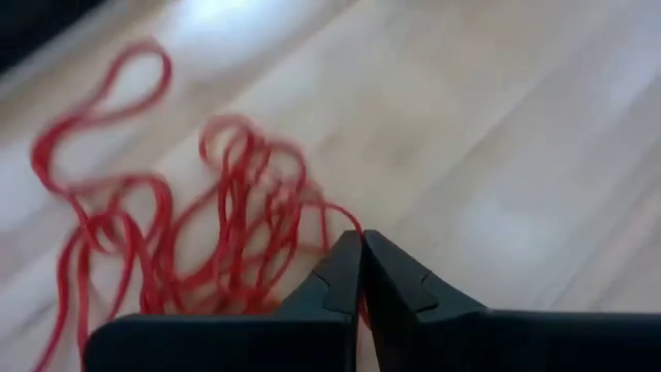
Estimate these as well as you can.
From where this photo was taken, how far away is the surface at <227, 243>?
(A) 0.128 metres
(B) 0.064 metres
A

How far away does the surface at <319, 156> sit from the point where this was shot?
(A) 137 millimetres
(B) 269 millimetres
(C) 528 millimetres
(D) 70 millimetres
A

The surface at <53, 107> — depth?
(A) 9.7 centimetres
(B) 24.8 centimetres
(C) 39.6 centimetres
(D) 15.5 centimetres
D

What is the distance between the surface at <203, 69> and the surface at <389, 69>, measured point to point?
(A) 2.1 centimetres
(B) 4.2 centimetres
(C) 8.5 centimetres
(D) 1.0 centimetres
C

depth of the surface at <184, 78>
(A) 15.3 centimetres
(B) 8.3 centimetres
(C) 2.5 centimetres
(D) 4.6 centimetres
A

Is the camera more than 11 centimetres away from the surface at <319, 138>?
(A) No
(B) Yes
B

